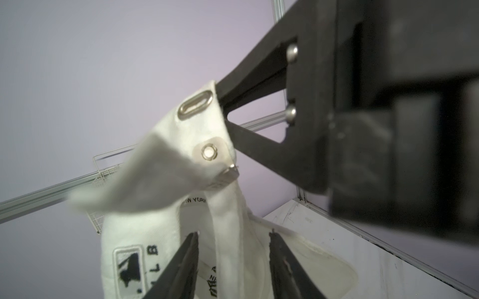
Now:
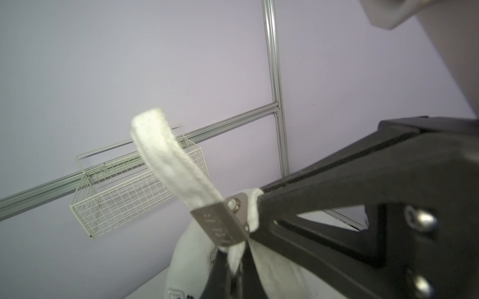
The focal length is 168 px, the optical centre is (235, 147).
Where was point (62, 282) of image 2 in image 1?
[74, 279]
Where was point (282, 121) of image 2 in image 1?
hidden
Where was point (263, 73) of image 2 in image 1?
hidden
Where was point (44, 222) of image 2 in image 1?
[62, 218]
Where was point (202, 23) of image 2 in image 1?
[214, 34]
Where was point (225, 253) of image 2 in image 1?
moved
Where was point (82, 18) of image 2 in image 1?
[106, 33]
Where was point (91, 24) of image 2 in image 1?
[113, 38]
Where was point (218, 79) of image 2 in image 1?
hidden
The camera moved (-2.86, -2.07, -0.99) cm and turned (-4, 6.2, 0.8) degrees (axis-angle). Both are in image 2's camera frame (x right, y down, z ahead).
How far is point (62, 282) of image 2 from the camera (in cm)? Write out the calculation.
Same point in image 1: (74, 279)
Lens distortion: small, but non-square pixels can throw off triangulation
Depth by eye ~ 45.3 cm
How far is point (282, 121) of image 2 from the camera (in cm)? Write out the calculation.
Same point in image 1: hidden, so can't triangulate
Depth by eye ~ 77.3 cm
